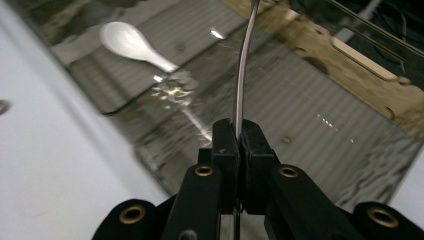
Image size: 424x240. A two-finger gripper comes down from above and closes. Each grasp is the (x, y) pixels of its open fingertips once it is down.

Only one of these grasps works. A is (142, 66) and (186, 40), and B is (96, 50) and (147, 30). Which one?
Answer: B

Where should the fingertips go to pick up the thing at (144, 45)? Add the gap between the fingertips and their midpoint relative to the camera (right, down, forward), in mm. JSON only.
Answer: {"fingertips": [[123, 67], [154, 39]], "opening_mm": 59, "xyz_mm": [-94, -87, 283]}

